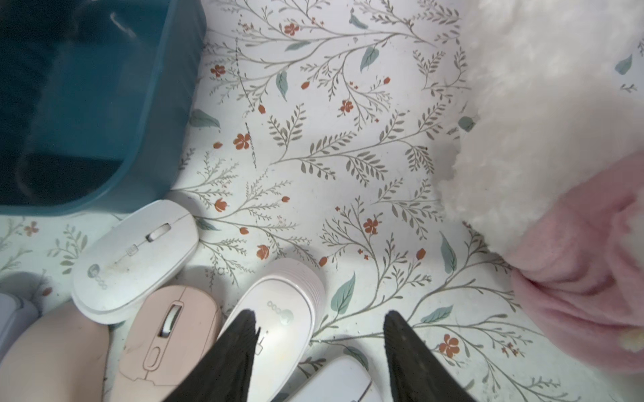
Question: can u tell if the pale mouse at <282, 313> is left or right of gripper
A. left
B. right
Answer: A.

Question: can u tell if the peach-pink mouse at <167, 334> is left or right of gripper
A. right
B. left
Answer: B.

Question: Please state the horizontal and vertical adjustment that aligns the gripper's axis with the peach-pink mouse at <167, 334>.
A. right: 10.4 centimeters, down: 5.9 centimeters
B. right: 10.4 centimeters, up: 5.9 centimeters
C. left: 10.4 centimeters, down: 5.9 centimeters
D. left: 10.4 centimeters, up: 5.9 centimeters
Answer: C.

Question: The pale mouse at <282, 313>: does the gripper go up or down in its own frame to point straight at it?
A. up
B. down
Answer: B.

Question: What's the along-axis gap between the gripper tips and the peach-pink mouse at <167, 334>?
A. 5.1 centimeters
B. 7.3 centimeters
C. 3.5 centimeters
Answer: C.

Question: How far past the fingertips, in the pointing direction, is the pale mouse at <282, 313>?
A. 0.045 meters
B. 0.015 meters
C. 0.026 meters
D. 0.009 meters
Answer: A.

